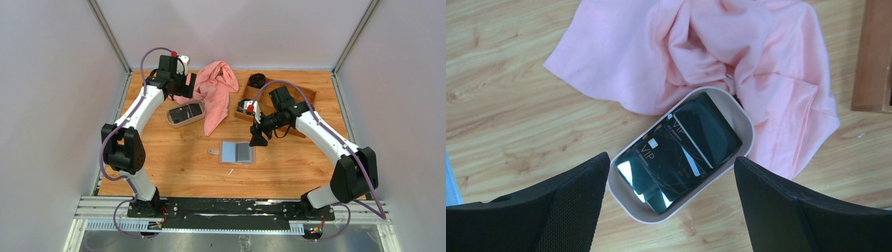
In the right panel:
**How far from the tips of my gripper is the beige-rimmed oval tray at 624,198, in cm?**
17.1 cm

